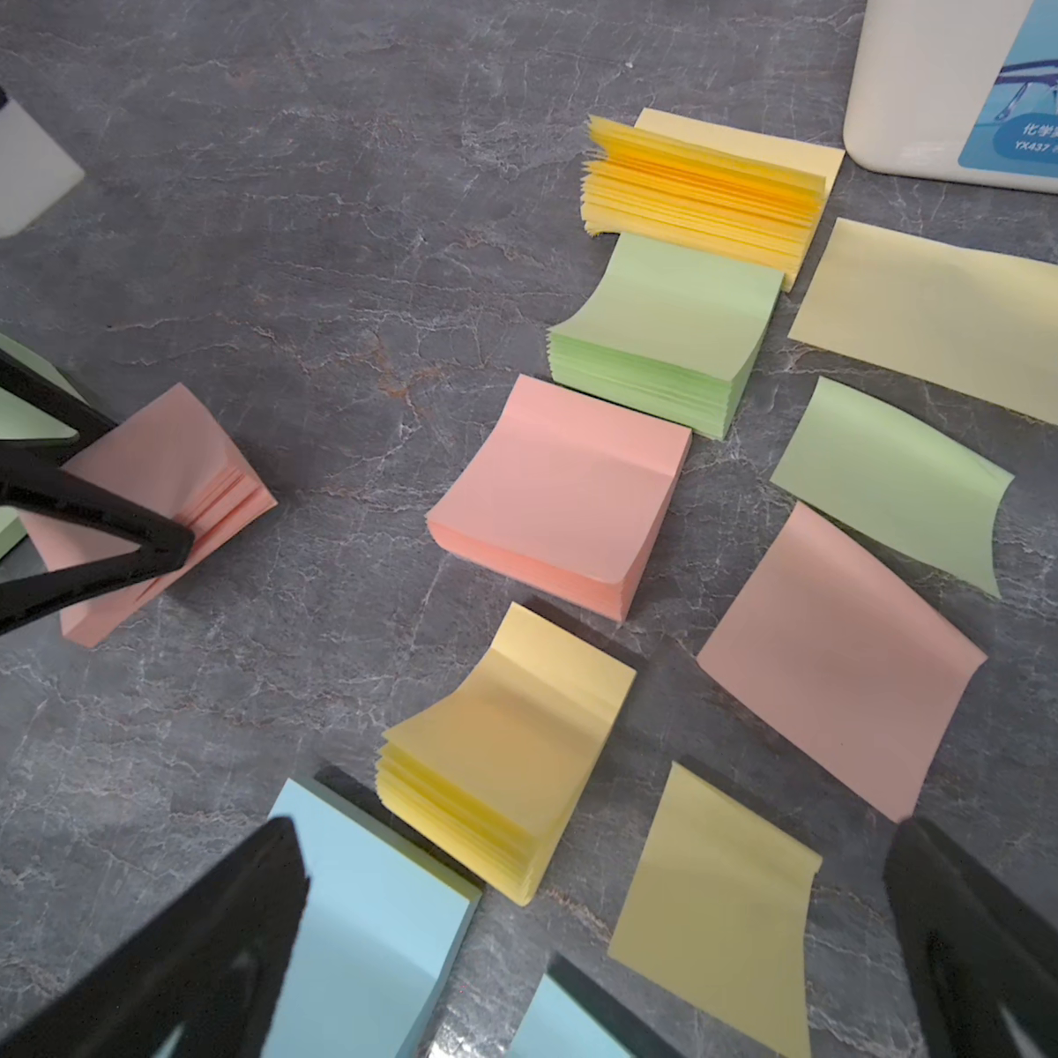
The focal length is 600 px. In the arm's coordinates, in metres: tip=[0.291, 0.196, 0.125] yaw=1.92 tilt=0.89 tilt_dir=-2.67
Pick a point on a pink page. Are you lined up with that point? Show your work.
Pink page: pixel (833, 651)
Spot straight below the gripper: (646, 825)
Gap right in the image ≈ 0.067 m
Gap up in the image ≈ 0.051 m
Image right, in the arm's axes = (cos(yaw), sin(yaw)) = (cos(1.92), sin(1.92)) = (-0.342, 0.940)
Image up, in the arm's axes = (-sin(yaw), cos(yaw)) = (-0.940, -0.342)
Move = gap right · image right + gap up · image up = 0.067 · (-0.342, 0.940) + 0.051 · (-0.940, -0.342) = (-0.071, 0.046) m
Goal = tip + move = (0.291, 0.196) + (-0.071, 0.046) = (0.220, 0.242) m
Distance to move = √((-0.071)² + 0.046²) = 0.085 m
Lined up (within 0.02 m)? 0.085 ≥ 0.02, so no
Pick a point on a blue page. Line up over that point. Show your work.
Blue page: pixel (392, 909)
Spot straight below the gripper: (646, 825)
Gap right in the image ≈ -0.082 m
Gap up in the image ≈ -0.024 m
Image right, in the arm's axes = (cos(yaw), sin(yaw)) = (cos(1.92), sin(1.92)) = (-0.342, 0.940)
Image up, in the arm's axes = (-sin(yaw), cos(yaw)) = (-0.940, -0.342)
Move = gap right · image right + gap up · image up = -0.082 · (-0.342, 0.940) + (-0.024) · (-0.940, -0.342) = (0.051, -0.069) m
Goal = tip + move = (0.291, 0.196) + (0.051, -0.069) = (0.342, 0.127) m
Distance to move = √(0.051² + (-0.069)²) = 0.086 m
Lined up before the move (within 0.02 m)? 0.086 ≥ 0.02, so no
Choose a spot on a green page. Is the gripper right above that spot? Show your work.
Green page: pixel (868, 465)
Spot straight below the gripper: (646, 825)
Gap right in the image ≈ 0.088 m
Gap up in the image ≈ 0.117 m
Image right, in the arm's axes = (cos(yaw), sin(yaw)) = (cos(1.92), sin(1.92)) = (-0.342, 0.940)
Image up, in the arm's axes = (-sin(yaw), cos(yaw)) = (-0.940, -0.342)
Move = gap right · image right + gap up · image up = 0.088 · (-0.342, 0.940) + 0.117 · (-0.940, -0.342) = (-0.140, 0.043) m
Goal = tip + move = (0.291, 0.196) + (-0.140, 0.043) = (0.151, 0.239) m
Distance to move = √((-0.140)² + 0.043²) = 0.146 m
Lined up (within 0.02 m)? 0.146 ≥ 0.02, so no
